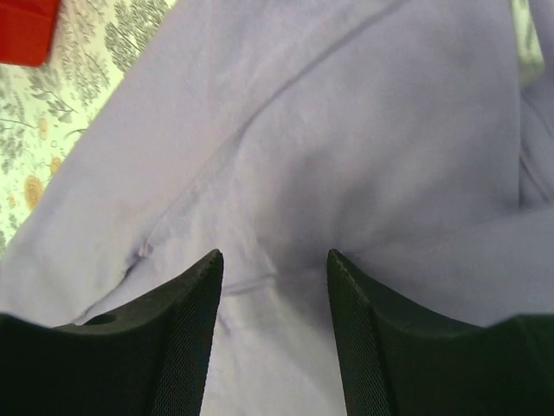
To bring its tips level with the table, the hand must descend 1.9cm.
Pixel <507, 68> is 0.0cm above the table.
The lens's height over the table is 14.0cm.
